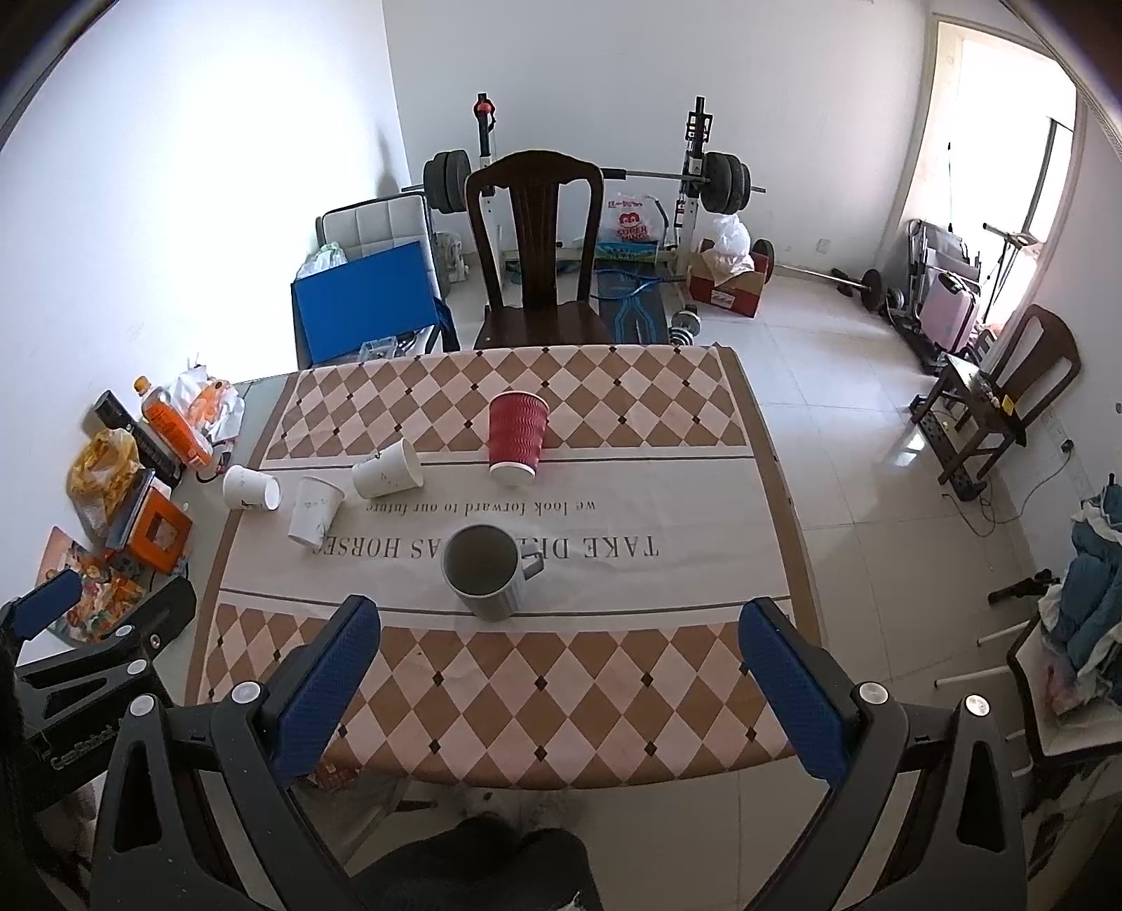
[request] If pixels are streamed from the bottom row upward, does the ribbed grey ceramic mug arrive before the red cup?
[reply] yes
[request] To drag a selection box from the center of the ribbed grey ceramic mug to the center of the red cup in top-origin pixel coordinates, would the y displacement be positive or negative?
[reply] negative
